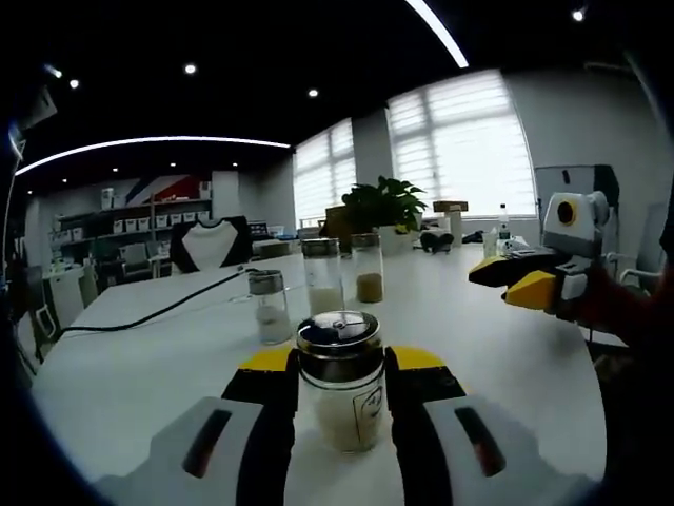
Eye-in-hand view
Input: Along the optical axis, what's the offset from the spot at pixel 201,390 to the spot at pixel 197,185? I need it in inches. A rough figure will do.
Output: 154 in
Input: Along the optical axis, what's the offset from the spot at pixel 467,281 to the spot at pixel 407,277? I need it in inches. A rough figure will do.
Output: 4 in
Input: Along the optical axis, what's the offset from the spot at pixel 472,317 to the spot at pixel 447,190? I need it in inches. A rough figure will do.
Output: 79 in
Input: need distance the spot at pixel 324,403 to the spot at pixel 467,281
I need it in inches. A rough figure will do.
Output: 18 in
